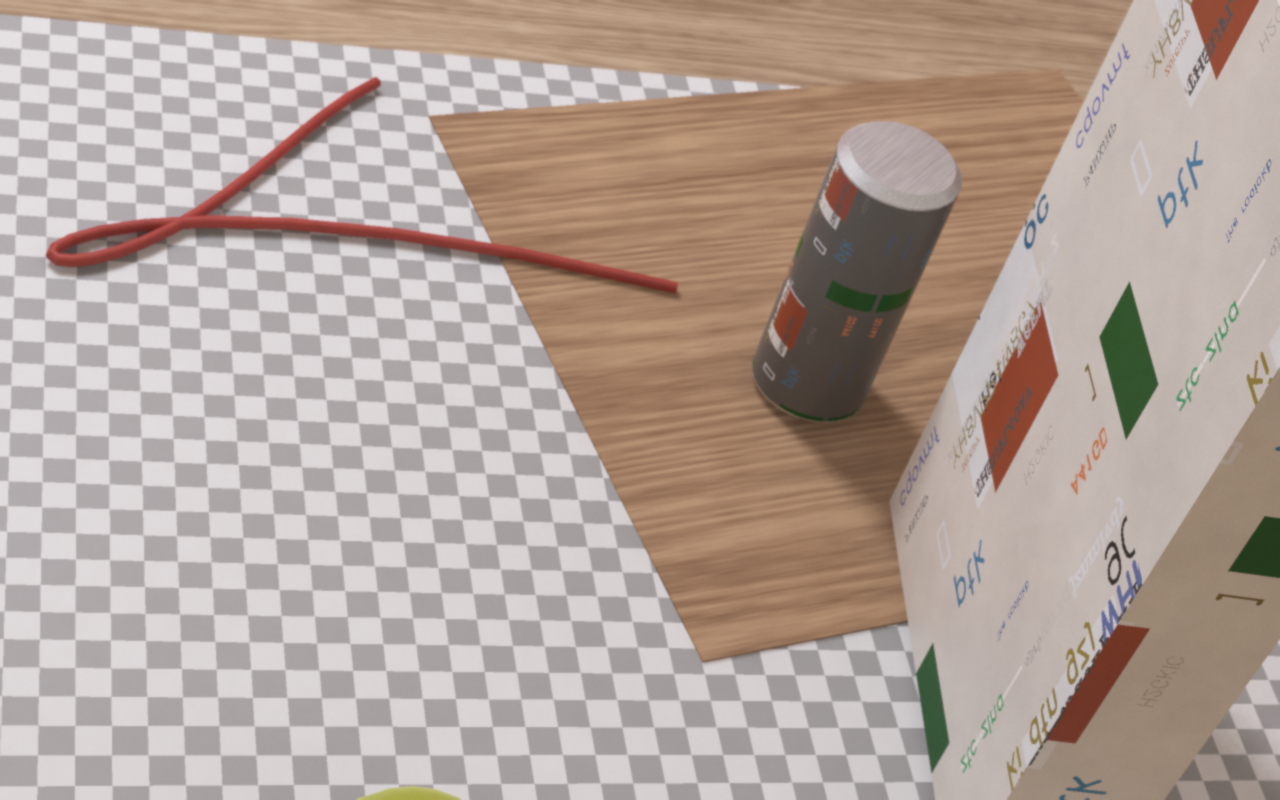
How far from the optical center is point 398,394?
0.93 meters

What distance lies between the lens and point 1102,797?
78.4cm

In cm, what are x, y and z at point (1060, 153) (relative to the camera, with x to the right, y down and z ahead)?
(15.4, -9.0, 81.9)

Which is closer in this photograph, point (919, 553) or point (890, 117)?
point (919, 553)

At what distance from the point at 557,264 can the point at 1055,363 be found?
284mm

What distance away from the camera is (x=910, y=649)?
90.4 centimetres

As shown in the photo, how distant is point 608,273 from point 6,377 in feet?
0.89

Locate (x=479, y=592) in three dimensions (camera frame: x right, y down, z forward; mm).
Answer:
(-62, 75, 870)

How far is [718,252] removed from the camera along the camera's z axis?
1044mm

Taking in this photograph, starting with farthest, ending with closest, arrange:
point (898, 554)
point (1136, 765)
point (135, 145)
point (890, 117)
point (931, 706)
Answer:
1. point (890, 117)
2. point (135, 145)
3. point (898, 554)
4. point (931, 706)
5. point (1136, 765)

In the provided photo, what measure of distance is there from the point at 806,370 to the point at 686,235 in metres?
0.12

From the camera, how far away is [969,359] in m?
0.88

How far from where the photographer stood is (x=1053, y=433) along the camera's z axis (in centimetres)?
78.8

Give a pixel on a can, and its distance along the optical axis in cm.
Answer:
[855, 270], 91.3 cm

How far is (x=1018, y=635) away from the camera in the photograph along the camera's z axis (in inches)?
31.23

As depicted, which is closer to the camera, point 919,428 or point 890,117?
point 919,428

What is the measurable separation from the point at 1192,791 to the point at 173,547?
411mm

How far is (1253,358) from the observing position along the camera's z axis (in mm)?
648
